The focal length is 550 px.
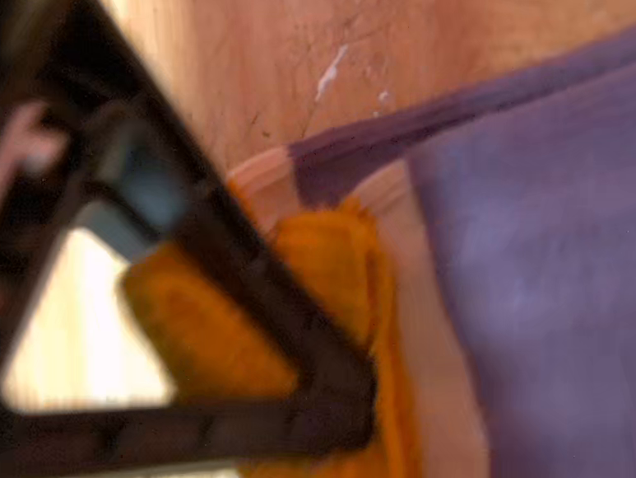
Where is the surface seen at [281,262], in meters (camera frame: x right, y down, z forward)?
(-0.007, 0.004, 0.092)

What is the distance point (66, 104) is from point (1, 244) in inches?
0.76

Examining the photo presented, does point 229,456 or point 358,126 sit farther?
point 358,126

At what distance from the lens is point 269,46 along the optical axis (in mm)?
134

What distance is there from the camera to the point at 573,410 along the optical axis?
3.67 inches

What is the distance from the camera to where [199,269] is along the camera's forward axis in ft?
0.297

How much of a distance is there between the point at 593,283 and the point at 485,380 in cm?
2.3

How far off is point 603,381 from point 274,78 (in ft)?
0.291

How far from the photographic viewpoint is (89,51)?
0.073 metres

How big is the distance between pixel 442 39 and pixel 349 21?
0.022 metres

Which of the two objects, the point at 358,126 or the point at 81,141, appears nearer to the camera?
the point at 81,141

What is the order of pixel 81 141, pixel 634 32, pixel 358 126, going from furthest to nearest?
pixel 358 126 > pixel 634 32 > pixel 81 141

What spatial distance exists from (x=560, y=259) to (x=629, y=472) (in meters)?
0.032

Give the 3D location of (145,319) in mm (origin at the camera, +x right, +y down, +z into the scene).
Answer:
(-27, 12, 84)

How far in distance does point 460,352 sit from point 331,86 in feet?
0.195

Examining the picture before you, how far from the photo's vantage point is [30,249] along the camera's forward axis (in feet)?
0.206

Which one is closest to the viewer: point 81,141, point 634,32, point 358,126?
point 81,141

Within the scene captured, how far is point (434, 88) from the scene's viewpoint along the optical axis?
0.370 ft

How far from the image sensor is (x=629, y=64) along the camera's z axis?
3.82 inches

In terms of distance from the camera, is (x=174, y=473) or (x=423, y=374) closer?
(x=174, y=473)

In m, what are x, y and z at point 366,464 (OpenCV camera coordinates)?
(0.008, 0.037, 0.095)

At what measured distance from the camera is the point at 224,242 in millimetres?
88

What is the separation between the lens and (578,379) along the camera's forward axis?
9.4 centimetres
